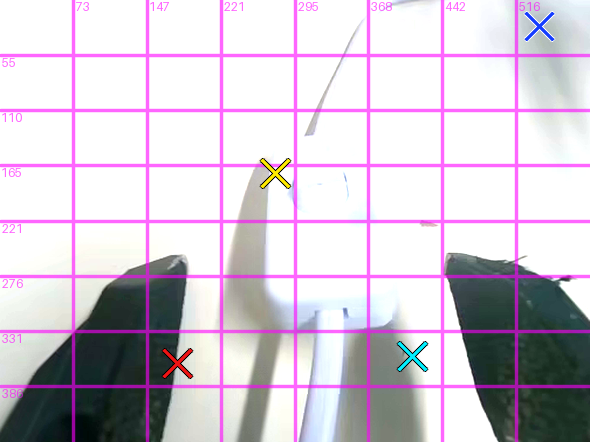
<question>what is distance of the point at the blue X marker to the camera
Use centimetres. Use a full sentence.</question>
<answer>The depth at the point at the blue X marker is 25.9 centimeters.</answer>
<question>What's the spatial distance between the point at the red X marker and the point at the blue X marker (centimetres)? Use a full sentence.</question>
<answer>The actual distance between the point at the red X marker and the point at the blue X marker is close to 26.7 centimeters.</answer>
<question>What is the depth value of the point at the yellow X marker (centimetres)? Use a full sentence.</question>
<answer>The distance from the camera to the point at the yellow X marker is 11.1 centimeters.</answer>
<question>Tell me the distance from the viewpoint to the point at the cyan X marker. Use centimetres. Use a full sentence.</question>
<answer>The depth of the point at the cyan X marker is 11.4 centimeters.</answer>
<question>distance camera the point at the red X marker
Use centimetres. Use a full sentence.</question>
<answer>The image puts the point at the red X marker at a depth of 9.6 centimeters.</answer>
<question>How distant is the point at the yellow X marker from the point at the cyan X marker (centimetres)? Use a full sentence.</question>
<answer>The direct distance between the point at the cyan X marker and the point at the yellow X marker works out to 5.6 centimeters.</answer>
